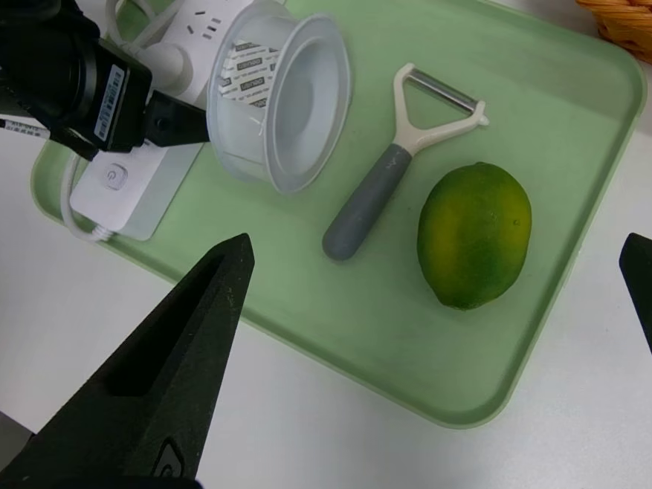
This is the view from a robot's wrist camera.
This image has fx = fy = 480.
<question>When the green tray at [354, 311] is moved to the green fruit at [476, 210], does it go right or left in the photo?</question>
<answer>Right.</answer>
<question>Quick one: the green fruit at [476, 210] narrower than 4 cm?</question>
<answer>No.</answer>
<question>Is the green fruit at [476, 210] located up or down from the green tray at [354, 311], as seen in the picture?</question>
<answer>Up.</answer>
